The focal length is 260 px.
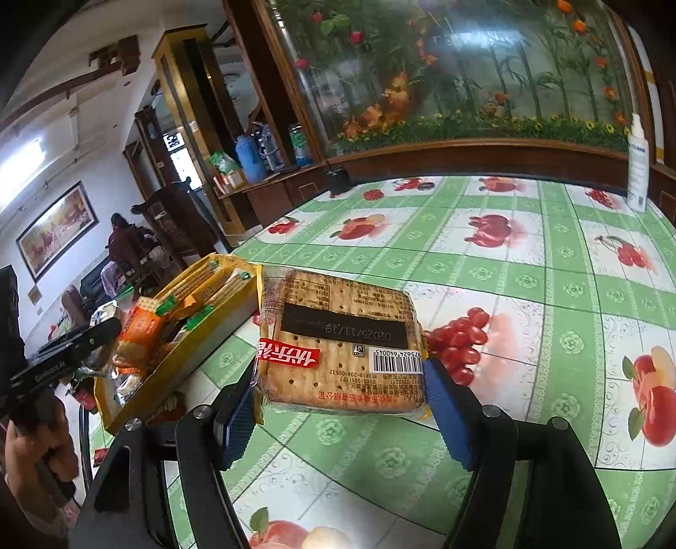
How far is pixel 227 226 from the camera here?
2232mm

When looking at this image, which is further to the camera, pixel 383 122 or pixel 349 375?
pixel 383 122

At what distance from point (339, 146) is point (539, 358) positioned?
4.835 feet

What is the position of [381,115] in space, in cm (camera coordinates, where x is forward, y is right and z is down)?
(106.3, 17.9, -86.4)

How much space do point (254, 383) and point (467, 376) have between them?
0.141 metres

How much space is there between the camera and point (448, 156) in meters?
1.005

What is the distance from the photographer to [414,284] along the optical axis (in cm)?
25.6

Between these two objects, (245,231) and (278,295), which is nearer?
(278,295)

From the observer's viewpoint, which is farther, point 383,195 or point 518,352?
point 383,195

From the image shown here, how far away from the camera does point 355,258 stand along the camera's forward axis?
0.333 metres

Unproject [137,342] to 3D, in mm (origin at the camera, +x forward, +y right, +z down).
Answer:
(233, -249, 62)

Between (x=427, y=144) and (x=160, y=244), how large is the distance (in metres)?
3.308

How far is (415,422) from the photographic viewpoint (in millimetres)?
147

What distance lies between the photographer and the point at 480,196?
0.378 metres

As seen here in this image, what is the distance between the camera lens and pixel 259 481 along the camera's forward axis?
13.7 centimetres

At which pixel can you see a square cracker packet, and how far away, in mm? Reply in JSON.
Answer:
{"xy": [338, 338], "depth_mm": 106}

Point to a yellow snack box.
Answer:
(182, 333)

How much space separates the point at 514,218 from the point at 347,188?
41.9 cm

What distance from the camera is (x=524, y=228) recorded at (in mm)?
271
